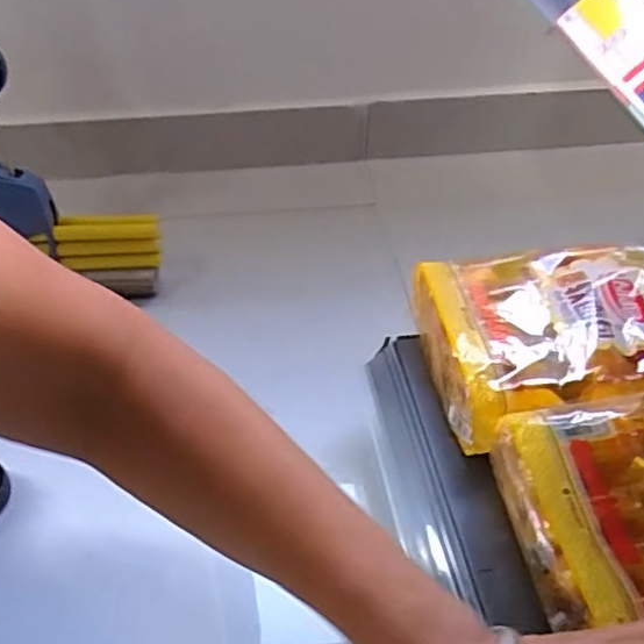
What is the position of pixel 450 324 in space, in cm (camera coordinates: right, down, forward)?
(10.4, 0.5, 59.6)

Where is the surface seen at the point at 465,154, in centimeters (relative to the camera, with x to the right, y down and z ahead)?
(20.7, -23.6, 110.2)

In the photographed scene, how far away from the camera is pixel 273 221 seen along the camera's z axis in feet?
3.252

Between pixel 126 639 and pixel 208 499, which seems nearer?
pixel 208 499

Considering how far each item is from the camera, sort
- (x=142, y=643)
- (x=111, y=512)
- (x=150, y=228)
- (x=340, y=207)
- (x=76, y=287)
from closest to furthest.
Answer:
(x=76, y=287), (x=142, y=643), (x=111, y=512), (x=150, y=228), (x=340, y=207)

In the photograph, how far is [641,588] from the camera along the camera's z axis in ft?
1.379

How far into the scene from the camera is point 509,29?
979 mm

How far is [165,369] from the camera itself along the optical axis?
1.046 ft

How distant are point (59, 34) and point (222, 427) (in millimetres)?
767

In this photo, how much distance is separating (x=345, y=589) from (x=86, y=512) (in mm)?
413

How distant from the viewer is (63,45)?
0.928 meters

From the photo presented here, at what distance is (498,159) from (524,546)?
72.6 cm

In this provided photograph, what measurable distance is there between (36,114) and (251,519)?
0.833 m

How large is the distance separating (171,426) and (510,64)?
85.7 cm

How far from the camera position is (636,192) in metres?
1.035

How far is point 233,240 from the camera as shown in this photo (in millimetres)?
963

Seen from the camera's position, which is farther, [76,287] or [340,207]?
[340,207]

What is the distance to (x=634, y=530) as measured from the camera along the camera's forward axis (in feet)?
1.496

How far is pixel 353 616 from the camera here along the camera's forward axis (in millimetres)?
315

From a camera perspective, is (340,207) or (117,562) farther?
(340,207)

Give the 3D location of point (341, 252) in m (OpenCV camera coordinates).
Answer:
(0.023, -0.084, 0.944)

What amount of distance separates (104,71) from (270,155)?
0.247 meters

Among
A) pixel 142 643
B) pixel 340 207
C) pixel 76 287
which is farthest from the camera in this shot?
pixel 340 207
